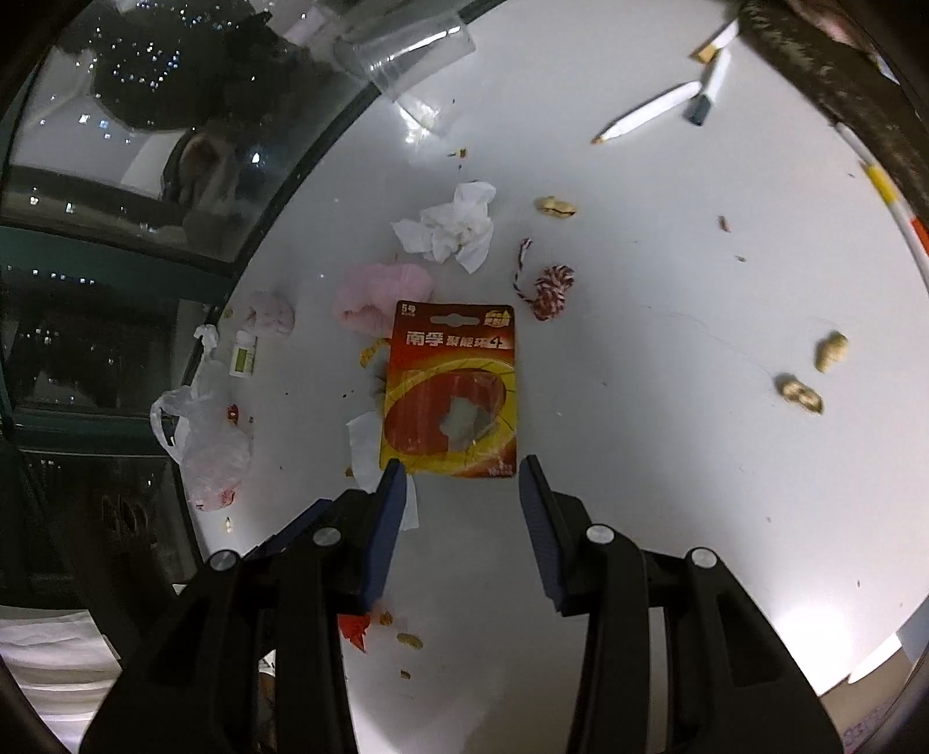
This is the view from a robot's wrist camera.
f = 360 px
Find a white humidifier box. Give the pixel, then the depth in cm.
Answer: I don't see the white humidifier box anywhere in the frame.
Give the pixel coordinates of the red-and-yellow battery card.
Answer: [450, 388]
